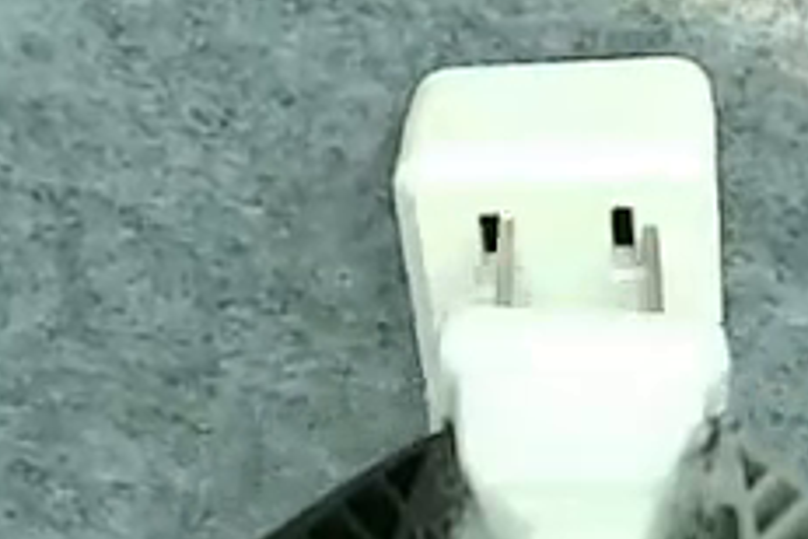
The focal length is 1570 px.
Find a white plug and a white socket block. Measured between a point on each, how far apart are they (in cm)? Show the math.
White plug: at (582, 425), depth ≈ 13.0 cm
White socket block: at (554, 145), depth ≈ 13.6 cm
Gap across the image ≈ 2.4 cm
Depth gap = 13.6 - 13.0 = 0.6 cm
Straight-line distance = sqrt(gap across the image^2 + depth gap^2) = sqrt(2.4^2 + 0.6^2) = 2.5 cm
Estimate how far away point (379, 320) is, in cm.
17.2
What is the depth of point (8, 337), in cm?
17.7
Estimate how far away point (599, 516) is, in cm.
12.8
